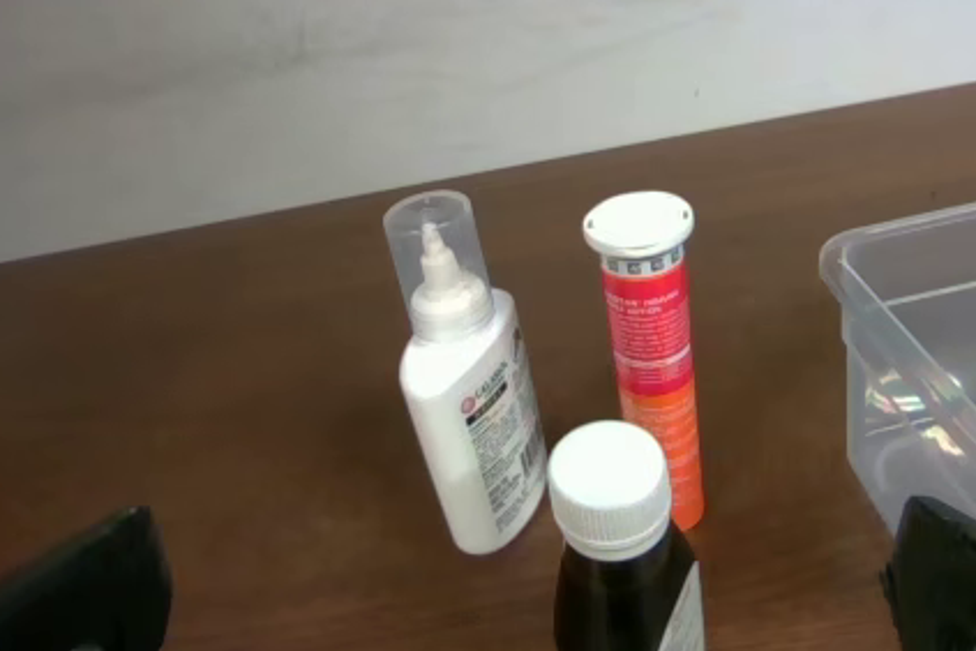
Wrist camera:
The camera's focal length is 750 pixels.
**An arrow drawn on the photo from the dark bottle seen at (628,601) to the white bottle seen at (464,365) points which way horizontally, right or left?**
Left

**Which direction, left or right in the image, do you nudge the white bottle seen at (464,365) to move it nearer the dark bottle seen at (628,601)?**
Right

